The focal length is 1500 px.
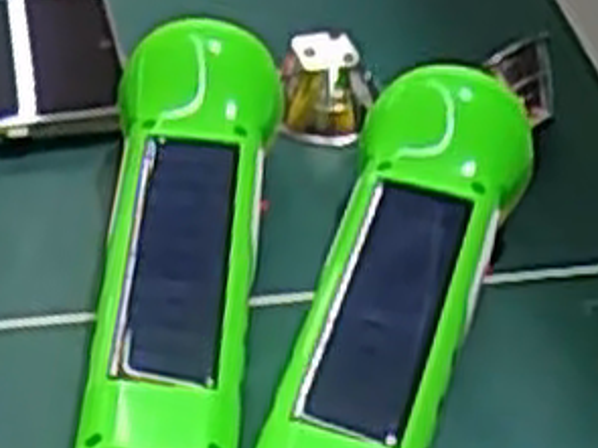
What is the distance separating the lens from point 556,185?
0.50 metres

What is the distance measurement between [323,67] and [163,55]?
0.06 metres

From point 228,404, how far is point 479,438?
7.8cm

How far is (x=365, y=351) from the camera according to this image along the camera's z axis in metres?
0.40

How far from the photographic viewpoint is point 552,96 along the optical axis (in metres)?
0.52

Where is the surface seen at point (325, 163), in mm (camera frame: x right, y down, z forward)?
(9, -21, 522)

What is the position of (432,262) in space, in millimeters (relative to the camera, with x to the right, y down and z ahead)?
(36, 11, 419)

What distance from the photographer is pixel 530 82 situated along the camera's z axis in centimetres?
50.2

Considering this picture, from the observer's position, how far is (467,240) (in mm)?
433

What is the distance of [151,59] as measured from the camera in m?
0.49

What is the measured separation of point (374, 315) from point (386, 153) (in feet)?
0.22

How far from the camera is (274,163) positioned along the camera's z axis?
527 mm

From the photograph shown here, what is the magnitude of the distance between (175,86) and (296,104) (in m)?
0.06

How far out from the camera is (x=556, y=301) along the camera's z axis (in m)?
0.47

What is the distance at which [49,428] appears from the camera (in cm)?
45.8

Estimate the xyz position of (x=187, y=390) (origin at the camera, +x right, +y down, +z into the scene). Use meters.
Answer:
(-0.029, 0.043, 0.390)

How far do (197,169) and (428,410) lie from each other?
4.26 inches
